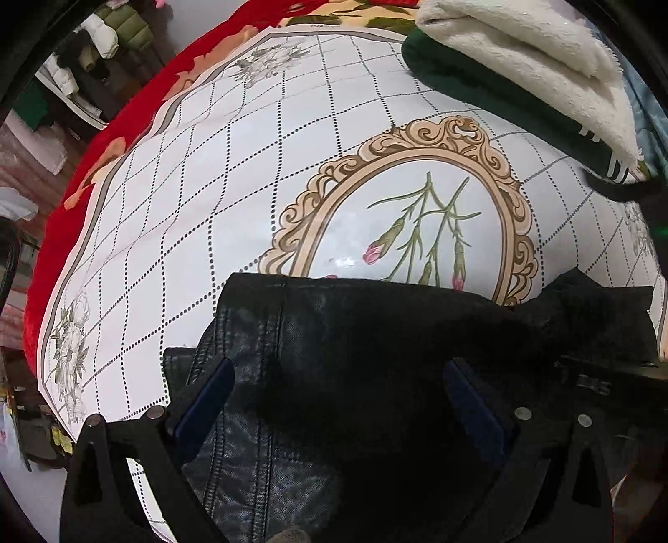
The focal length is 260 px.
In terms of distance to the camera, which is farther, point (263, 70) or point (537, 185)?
point (263, 70)

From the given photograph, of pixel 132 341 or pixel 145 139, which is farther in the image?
pixel 145 139

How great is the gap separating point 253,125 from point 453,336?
273 mm

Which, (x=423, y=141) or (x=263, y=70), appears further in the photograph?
(x=263, y=70)

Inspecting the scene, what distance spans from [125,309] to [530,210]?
1.299ft

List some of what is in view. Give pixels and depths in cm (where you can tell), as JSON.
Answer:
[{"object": "red floral blanket", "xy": [62, 217]}, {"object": "dark green garment", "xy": [479, 92], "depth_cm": 21.1}, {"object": "black leather-like jacket", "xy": [355, 334]}, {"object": "white patterned cloth", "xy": [208, 188], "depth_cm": 21.3}]

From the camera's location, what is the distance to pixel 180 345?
0.579 ft

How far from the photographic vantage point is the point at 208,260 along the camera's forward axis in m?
0.192

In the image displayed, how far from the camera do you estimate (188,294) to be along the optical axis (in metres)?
0.187

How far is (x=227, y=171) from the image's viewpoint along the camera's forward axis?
0.706ft

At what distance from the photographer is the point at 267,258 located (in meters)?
0.188

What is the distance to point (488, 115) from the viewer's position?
0.214m

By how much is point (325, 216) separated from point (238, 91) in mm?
254

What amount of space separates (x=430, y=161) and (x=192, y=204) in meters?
0.223

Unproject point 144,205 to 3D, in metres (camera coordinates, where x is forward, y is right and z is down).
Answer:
(0.222, -0.222, -0.088)

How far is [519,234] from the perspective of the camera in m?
0.175

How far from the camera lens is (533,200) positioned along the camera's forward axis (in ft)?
0.594

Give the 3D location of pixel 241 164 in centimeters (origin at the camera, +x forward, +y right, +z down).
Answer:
(21.5, -9.3, -11.3)
